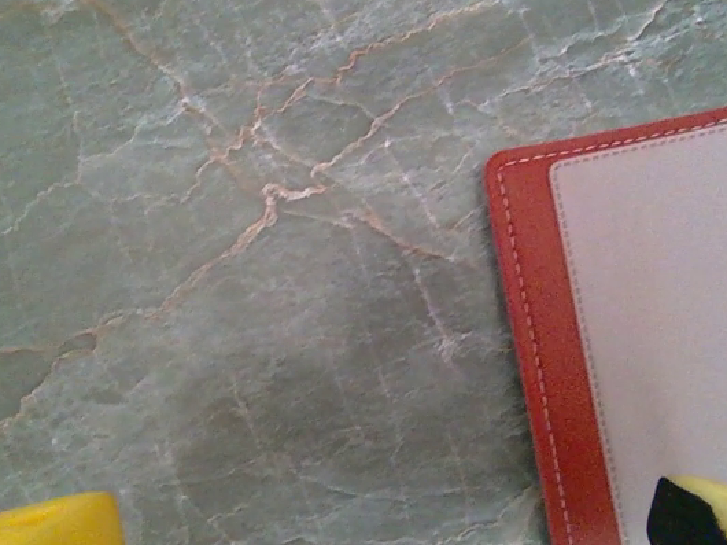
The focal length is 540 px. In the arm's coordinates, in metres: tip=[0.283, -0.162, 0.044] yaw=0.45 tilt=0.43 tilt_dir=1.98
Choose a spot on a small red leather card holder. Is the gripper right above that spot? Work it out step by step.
Small red leather card holder: pixel (646, 258)
Going straight down, the gripper lands at: (381, 447)
Offset right in the picture ≈ 0.061 m
Offset up in the picture ≈ 0.044 m
Picture right, in the arm's axes = (cos(yaw), sin(yaw)) = (cos(0.45), sin(0.45)) = (0.900, 0.435)
Picture up, in the arm's axes = (-sin(yaw), cos(yaw)) = (-0.435, 0.900)
Move = offset right × picture right + offset up × picture up = 0.061 × (0.900, 0.435) + 0.044 × (-0.435, 0.900) = (0.036, 0.066) m
New position = tip + move = (0.283, -0.162) + (0.036, 0.066) = (0.319, -0.096) m
Length of the move = √(0.036² + 0.066²) = 0.075 m
Lined up (within 0.02 m)? 0.075 ≥ 0.02, so no
